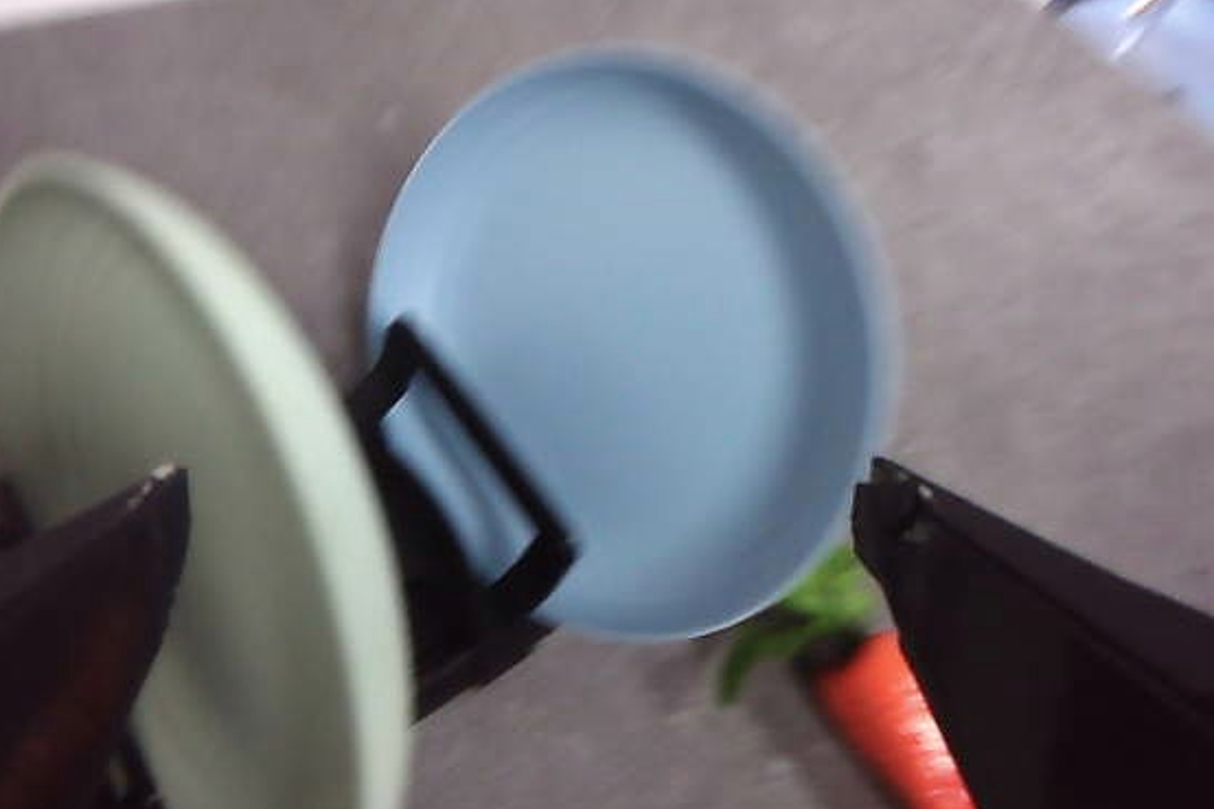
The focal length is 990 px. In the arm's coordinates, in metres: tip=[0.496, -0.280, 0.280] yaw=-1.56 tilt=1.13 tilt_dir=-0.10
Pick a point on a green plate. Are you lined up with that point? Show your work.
Green plate: pixel (141, 404)
Where the gripper would land, going straight down: (417, 767)
Offset right in the picture ≈ -0.074 m
Offset up in the picture ≈ 0.080 m
Picture right, in the arm's axes = (cos(yaw), sin(yaw)) = (cos(-1.56), sin(-1.56)) = (0.011, -1.000)
Picture up, in the arm's axes = (-sin(yaw), cos(yaw)) = (1.000, 0.011)
Move = offset right × picture right + offset up × picture up = -0.074 × (0.011, -1.000) + 0.080 × (1.000, 0.011) = (0.079, 0.075) m
New position = tip + move = (0.496, -0.280) + (0.079, 0.075) = (0.575, -0.205) m
Distance to move = √(0.079² + 0.075²) = 0.109 m
Lined up (within 0.02 m)? 0.109 ≥ 0.02, so no
